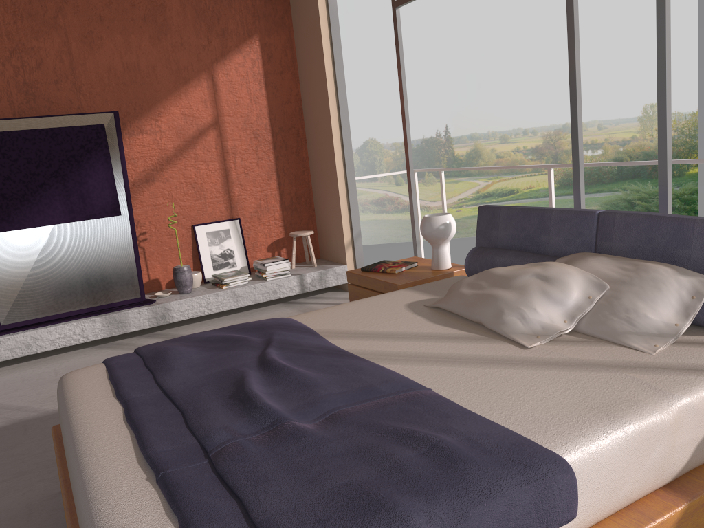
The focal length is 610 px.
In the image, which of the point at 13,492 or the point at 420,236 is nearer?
the point at 13,492

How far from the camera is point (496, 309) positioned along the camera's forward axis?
99.0 inches

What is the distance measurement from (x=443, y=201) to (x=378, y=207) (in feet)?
56.1

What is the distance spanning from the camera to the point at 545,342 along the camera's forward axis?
2.30 m

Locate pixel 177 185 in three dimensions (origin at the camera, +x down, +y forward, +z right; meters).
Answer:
(-0.72, 5.56, -1.59)

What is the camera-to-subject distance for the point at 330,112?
558 cm

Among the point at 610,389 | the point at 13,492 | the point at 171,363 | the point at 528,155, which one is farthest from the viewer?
the point at 528,155

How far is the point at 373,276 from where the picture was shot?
381 cm

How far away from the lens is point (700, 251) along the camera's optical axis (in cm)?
240

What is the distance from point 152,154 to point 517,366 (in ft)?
14.0

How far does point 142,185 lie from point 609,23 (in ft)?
63.8

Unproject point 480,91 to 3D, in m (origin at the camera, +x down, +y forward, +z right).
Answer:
(-6.02, 21.33, 4.48)

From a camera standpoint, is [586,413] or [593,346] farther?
[593,346]

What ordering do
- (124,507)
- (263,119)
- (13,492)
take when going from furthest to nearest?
(263,119), (13,492), (124,507)

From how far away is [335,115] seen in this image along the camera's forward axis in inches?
221

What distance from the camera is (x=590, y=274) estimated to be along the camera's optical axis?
2.47m

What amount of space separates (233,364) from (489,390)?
0.98 m

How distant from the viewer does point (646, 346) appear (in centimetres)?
213

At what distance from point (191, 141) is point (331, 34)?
1593 millimetres

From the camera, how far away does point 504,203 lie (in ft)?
72.0

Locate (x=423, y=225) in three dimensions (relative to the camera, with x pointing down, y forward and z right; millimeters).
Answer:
(-238, 3742, 437)

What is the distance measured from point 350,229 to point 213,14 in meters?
2.32

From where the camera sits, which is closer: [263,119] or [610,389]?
[610,389]
